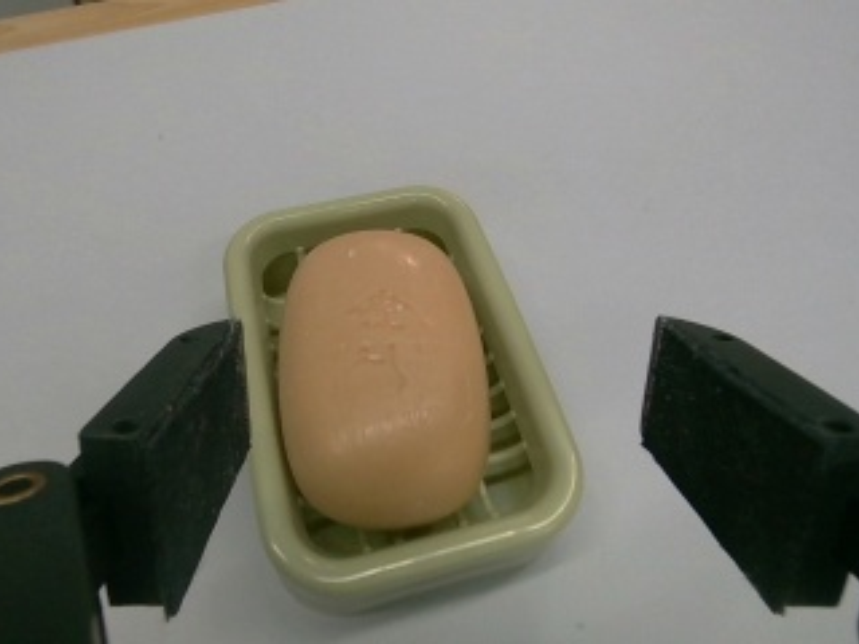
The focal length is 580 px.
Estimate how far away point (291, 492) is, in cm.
15.1
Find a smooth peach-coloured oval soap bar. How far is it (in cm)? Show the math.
Position in the image: (382, 368)
Edges: (383, 232), (383, 527)
Apparent size = 527 − 232 = 295 px
True size ≈ 8.3 cm
Distance from the camera = focal length × true size ÷ apparent size = 580 × 8.3 ÷ 295 = 16.3 cm
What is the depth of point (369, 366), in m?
0.15
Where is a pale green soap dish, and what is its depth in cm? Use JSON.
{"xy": [350, 570], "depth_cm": 13.9}
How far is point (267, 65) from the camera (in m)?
0.28
